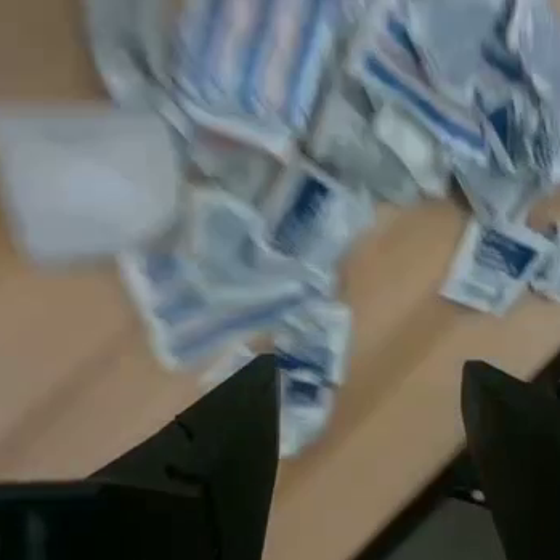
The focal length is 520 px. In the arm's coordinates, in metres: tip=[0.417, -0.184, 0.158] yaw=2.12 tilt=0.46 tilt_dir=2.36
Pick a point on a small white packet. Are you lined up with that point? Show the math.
Small white packet: pixel (503, 251)
Spot straight below the gripper: (220, 268)
Offset right in the picture ≈ 0.150 m
Offset up in the picture ≈ -0.002 m
Picture right, in the arm's axes = (cos(yaw), sin(yaw)) = (cos(2.12), sin(2.12)) = (-0.522, 0.853)
Picture up, in the arm's axes = (-sin(yaw), cos(yaw)) = (-0.853, -0.522)
Move = offset right × picture right + offset up × picture up = 0.150 × (-0.522, 0.853) + (-0.002) × (-0.853, -0.522) = (-0.077, 0.129) m
Goal = tip + move = (0.417, -0.184) + (-0.077, 0.129) = (0.340, -0.055) m
Length of the move = √((-0.077)² + 0.129²) = 0.150 m
Lined up (within 0.02 m)? 0.150 ≥ 0.02, so no
